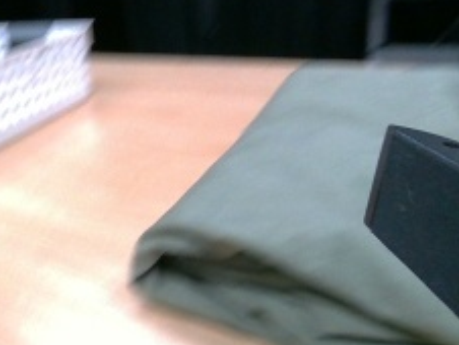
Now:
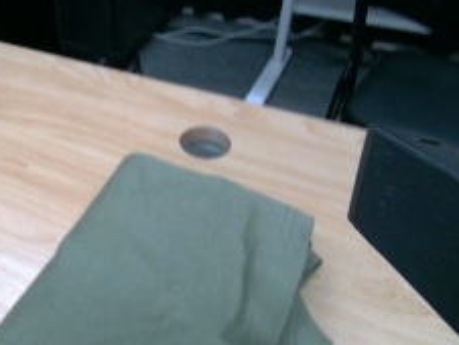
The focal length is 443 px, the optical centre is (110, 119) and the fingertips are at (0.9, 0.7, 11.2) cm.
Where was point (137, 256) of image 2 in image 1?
[339, 121]
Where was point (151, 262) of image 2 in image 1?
[358, 123]
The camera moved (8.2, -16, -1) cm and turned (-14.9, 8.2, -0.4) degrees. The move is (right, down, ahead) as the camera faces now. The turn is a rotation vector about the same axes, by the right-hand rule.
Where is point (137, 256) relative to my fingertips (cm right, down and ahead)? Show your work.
Same point in image 1: (339, 121)
Lens distortion: small
Corrected for the turn = (339, 121) rotated by (14.9, -8.2, 0.4) degrees = (270, 8)
Shift in y = 8 − 256 = -248 px
Pixels from centre = 8 − 119 = -111 px
Depth = (focal length × move down − pixels from centre × move ahead) ÷ shift = (443 × (-16) − (-111) × (-1)) ÷ (-248) = (-7088 − 111) ÷ (-248) = -7199 ÷ (-248) = 29.0 cm
Right of the camera = (x − centre x) × depth ÷ focal length = (137 − 110) × 29.0 ÷ 443 = 1.8 cm
Down from the camera = (y − centre y) × depth ÷ focal length = (256 − 119) × 29.0 ÷ 443 = 9.0 cm
Offset = (right, down, depth) − fingertips = (1.8, 9.0, 29.0) − (0.9, 0.7, 11.2) = (0.9, 8.3, 17.8) cm
Between the fingers? no
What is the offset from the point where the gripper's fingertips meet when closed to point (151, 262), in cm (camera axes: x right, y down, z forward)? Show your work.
Same point in image 1: (358, 123)
Lens distortion: small
Corrected for the turn = (358, 123) rotated by (14.9, -8.2, 0.4) degrees = (287, 10)
Shift in y = 10 − 262 = -252 px
Pixels from centre = 10 − 119 = -109 px
Depth = (focal length × move down − pixels from centre × move ahead) ÷ shift = (443 × (-16) − (-109) × (-1)) ÷ (-252) = (-7088 − 109) ÷ (-252) = -7197 ÷ (-252) = 28.6 cm
Right of the camera = (x − centre x) × depth ÷ focal length = (151 − 110) × 28.6 ÷ 443 = 2.6 cm
Down from the camera = (y − centre y) × depth ÷ focal length = (262 − 119) × 28.6 ÷ 443 = 9.2 cm
Offset = (right, down, depth) − fingertips = (2.6, 9.2, 28.6) − (0.9, 0.7, 11.2) = (1.7, 8.5, 17.4) cm
Between the fingers? no
